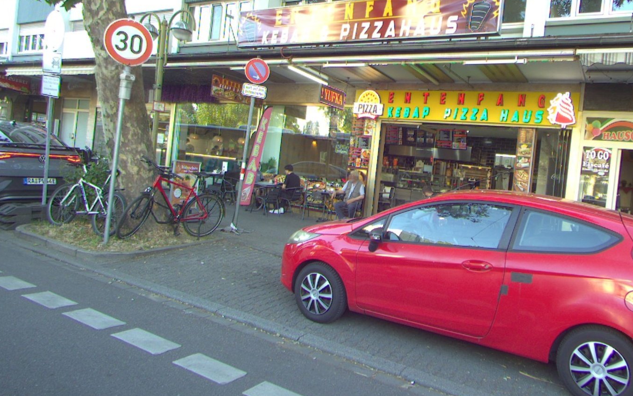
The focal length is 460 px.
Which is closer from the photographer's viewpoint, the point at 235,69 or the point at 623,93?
the point at 623,93

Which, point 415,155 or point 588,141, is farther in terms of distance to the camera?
point 415,155

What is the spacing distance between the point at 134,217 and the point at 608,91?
8.36 meters

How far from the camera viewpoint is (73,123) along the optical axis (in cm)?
1891

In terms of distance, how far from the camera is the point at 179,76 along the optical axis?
1335 cm

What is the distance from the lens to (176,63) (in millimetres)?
11739

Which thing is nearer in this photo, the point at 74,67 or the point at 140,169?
the point at 140,169

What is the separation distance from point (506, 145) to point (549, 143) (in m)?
2.75

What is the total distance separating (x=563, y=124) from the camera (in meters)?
8.33

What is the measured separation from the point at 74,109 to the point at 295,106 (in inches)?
426

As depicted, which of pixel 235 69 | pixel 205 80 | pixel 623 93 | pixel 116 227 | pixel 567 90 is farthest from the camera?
pixel 205 80

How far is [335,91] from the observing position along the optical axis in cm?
1041

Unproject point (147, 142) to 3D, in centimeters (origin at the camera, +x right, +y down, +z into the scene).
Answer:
(-252, -82, 724)

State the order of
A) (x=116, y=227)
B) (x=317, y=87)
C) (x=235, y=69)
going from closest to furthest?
(x=116, y=227) → (x=235, y=69) → (x=317, y=87)

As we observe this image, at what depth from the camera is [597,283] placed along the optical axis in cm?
327

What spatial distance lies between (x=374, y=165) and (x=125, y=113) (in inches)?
226

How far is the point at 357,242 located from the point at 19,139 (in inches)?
276

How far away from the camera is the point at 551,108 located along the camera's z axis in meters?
8.46

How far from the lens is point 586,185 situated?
26.9 feet

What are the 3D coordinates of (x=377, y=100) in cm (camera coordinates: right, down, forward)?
(144, -222, 1071)

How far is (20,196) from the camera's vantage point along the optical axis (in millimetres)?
8324

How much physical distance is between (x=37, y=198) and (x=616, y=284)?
346 inches

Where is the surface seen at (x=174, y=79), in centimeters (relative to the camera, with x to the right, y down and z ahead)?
(-429, -348, 1445)
